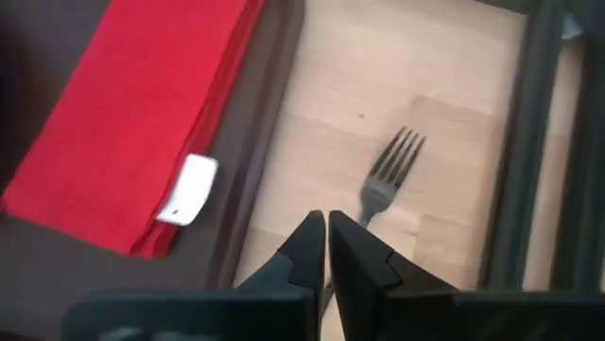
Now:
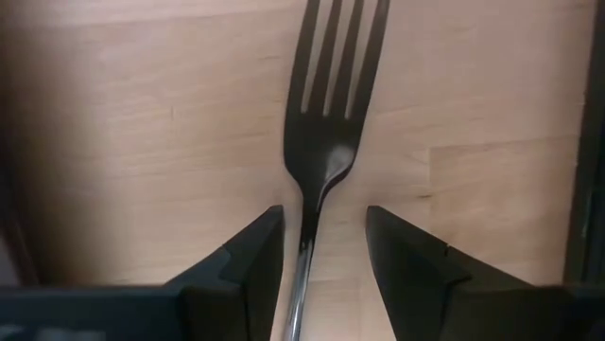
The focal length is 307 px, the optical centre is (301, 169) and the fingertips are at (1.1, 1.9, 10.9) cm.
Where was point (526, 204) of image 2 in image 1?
[459, 257]
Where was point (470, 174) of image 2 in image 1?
[436, 232]
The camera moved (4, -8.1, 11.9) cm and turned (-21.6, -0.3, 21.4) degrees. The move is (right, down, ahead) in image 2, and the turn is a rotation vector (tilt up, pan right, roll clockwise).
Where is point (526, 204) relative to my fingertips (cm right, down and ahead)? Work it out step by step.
Match in image 1: (459, 257)
Lens distortion: small
Corrected for the turn = (459, 257) rotated by (21.6, 0.3, -21.4) degrees = (461, 78)
Shift in y = 78 - 204 = -126 px
Pixels from centre = 78 - 169 = -91 px
Depth = (focal length · move down - pixels from centre · move ahead) / shift = (307 · (-8.1) - (-91) · 11.9) / (-126) = (-2486.7 - (-1082.9)) / (-126) = -1403.8 / (-126) = 11.1 cm
Right of the camera = (x - centre x) · depth / focal length = (526 - 301) · 11.1 / 307 = 8.1 cm
Down from the camera = (y - centre y) · depth / focal length = (204 - 169) · 11.1 / 307 = 1.3 cm
From the fingertips = (right, down, depth) - fingertips = (8.1, 1.3, 11.1) - (1.1, 1.9, 10.9) = (7.0, -0.6, 0.2) cm
Would the fingertips close on that exact spot? no
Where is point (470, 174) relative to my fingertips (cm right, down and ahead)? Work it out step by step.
Match in image 1: (436, 232)
Lens distortion: small
Corrected for the turn = (436, 232) rotated by (21.6, 0.3, -21.4) degrees = (433, 62)
Shift in y = 62 - 174 = -112 px
Pixels from centre = 62 - 169 = -107 px
Depth = (focal length · move down - pixels from centre · move ahead) / shift = (307 · (-8.1) - (-107) · 11.9) / (-112) = (-2486.7 - (-1273.3)) / (-112) = -1213.4 / (-112) = 10.8 cm
Right of the camera = (x - centre x) · depth / focal length = (470 - 301) · 10.8 / 307 = 5.9 cm
Down from the camera = (y - centre y) · depth / focal length = (174 - 169) · 10.8 / 307 = 0.2 cm
From the fingertips = (right, down, depth) - fingertips = (5.9, 0.2, 10.8) - (1.1, 1.9, 10.9) = (4.8, -1.7, -0.1) cm
Would the fingertips close on that exact spot? maybe
